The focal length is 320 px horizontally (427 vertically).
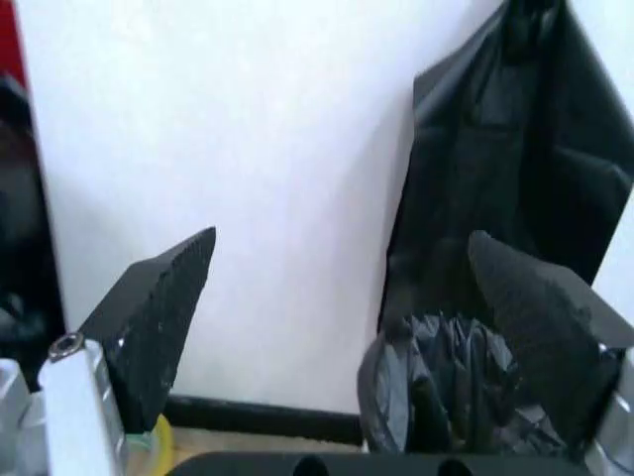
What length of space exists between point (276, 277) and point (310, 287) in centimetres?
5.6

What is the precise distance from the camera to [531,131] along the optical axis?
345 millimetres

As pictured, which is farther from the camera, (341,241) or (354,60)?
(341,241)

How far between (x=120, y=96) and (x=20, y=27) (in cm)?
10.1

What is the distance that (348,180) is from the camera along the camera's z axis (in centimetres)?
42.9

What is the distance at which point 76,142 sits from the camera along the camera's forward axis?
1.310 feet

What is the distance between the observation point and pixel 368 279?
51.7cm

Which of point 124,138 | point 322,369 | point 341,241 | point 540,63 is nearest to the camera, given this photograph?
point 540,63

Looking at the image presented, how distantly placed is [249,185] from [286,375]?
0.898 ft

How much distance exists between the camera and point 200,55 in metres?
0.348

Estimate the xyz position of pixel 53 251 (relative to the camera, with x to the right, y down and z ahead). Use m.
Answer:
(-0.396, 0.012, 0.478)

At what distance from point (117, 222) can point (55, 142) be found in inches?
4.10

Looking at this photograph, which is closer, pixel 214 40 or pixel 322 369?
pixel 214 40

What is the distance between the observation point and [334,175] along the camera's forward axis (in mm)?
424

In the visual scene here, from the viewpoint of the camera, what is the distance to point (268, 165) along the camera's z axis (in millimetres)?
415

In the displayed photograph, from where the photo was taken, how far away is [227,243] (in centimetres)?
48.1

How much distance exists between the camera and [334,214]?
0.456m

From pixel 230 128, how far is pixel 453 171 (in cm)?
27.2

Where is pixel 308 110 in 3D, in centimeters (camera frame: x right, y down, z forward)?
(-0.8, -11.6, 38.0)

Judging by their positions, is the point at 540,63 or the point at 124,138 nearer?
the point at 540,63

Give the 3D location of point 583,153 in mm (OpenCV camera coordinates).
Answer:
(279, -68, 329)

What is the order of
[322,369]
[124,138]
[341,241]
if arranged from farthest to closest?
[322,369] → [341,241] → [124,138]

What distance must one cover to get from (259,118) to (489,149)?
0.886 feet
